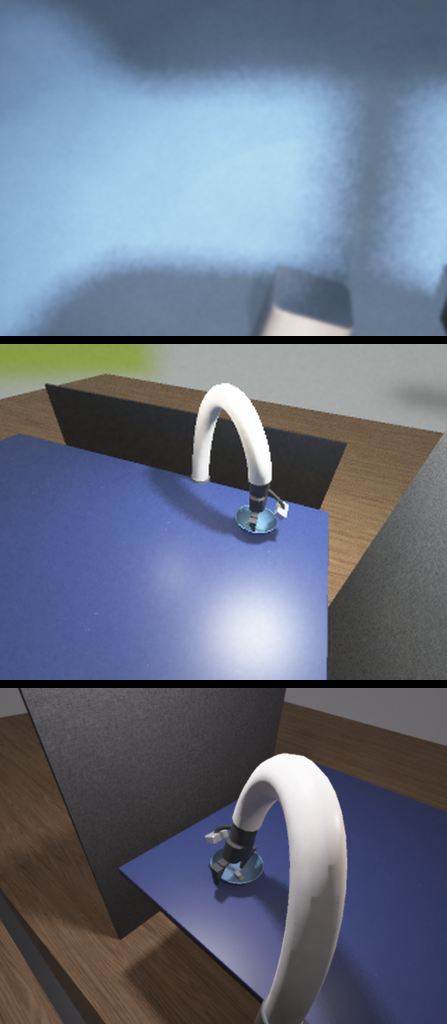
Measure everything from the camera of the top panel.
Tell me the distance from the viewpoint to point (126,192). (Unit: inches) 4.5 inches
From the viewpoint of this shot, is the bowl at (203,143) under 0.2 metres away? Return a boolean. True
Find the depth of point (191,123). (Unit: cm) 10.6 centimetres
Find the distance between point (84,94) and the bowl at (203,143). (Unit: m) 0.026 metres
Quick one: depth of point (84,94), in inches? 3.6 inches
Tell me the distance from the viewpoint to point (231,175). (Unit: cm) 11.2 centimetres
